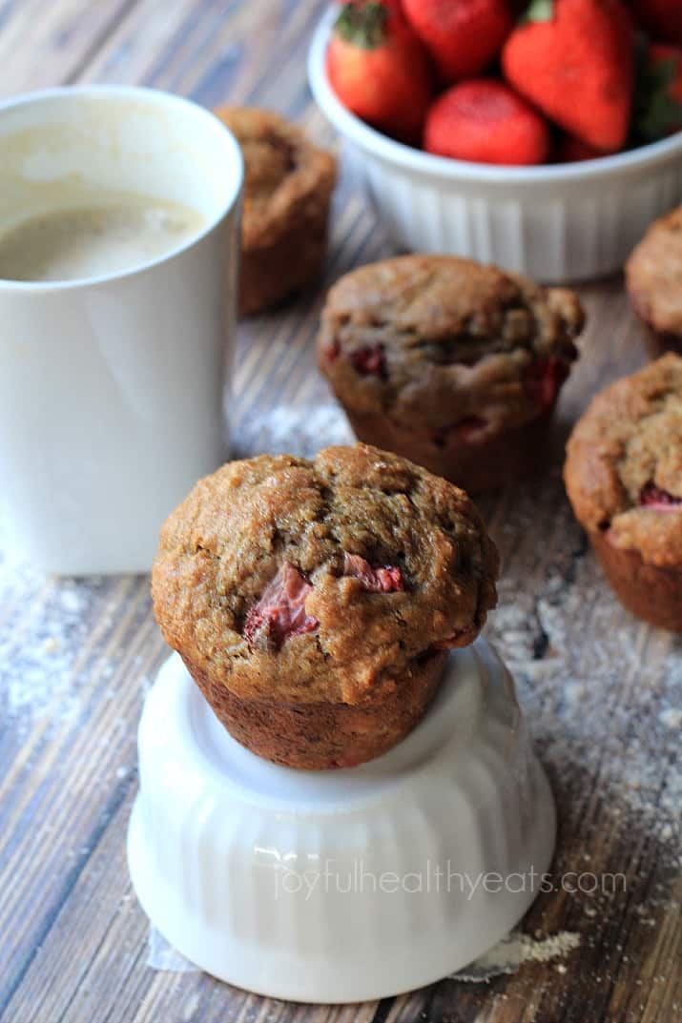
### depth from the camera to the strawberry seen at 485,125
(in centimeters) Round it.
59

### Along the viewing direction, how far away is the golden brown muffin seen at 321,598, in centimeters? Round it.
43

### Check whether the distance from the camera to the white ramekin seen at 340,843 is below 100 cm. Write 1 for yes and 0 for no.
1

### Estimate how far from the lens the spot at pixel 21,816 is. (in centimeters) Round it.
50

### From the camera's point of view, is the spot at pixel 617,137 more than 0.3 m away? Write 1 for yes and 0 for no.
1

